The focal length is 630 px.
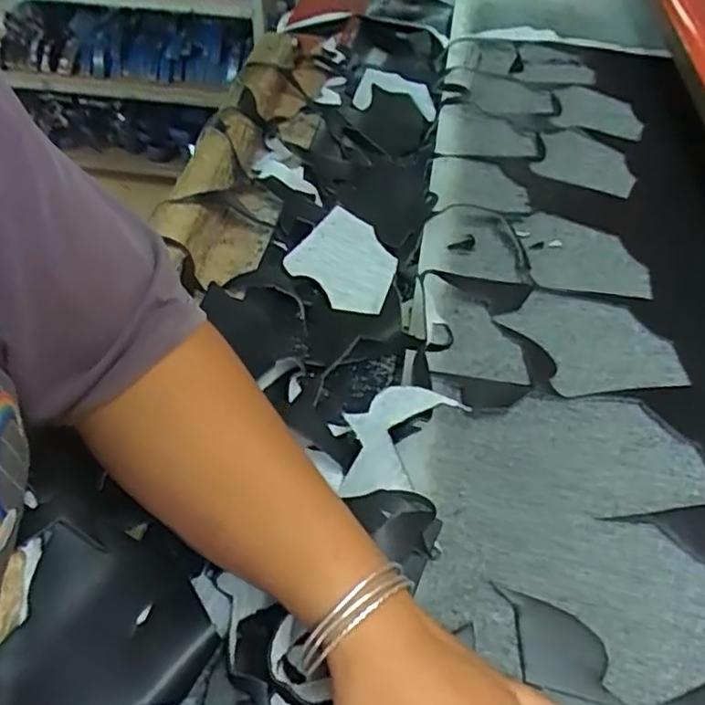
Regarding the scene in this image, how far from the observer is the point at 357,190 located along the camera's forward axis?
636mm

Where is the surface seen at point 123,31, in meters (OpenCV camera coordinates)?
(-0.639, -0.897, 1.763)

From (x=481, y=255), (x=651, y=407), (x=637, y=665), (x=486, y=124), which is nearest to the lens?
(x=637, y=665)

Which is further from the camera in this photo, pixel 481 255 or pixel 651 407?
pixel 481 255

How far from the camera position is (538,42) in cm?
78.7

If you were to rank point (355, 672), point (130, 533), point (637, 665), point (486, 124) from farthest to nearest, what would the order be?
point (486, 124) → point (130, 533) → point (637, 665) → point (355, 672)

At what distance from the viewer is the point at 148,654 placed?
33.6cm

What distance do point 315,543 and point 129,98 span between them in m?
1.911

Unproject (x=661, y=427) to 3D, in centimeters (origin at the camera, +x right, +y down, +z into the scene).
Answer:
(21.3, 5.2, 43.5)

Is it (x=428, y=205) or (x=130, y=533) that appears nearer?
(x=130, y=533)

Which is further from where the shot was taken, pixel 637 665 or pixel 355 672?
pixel 637 665

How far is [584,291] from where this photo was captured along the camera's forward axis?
1.715 feet

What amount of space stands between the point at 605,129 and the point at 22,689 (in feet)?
2.442

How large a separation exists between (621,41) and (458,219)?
42.1 cm

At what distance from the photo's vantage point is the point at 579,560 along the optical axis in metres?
0.373

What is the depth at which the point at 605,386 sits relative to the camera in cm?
45.9

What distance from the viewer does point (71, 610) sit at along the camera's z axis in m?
0.346

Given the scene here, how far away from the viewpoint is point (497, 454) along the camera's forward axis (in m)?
0.422

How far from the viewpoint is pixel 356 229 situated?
1.966ft

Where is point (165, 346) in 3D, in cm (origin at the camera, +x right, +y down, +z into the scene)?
(-9.7, -0.3, 32.9)

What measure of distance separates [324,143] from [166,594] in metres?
0.505

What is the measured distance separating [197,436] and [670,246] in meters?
0.449

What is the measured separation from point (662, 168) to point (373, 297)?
0.968 ft
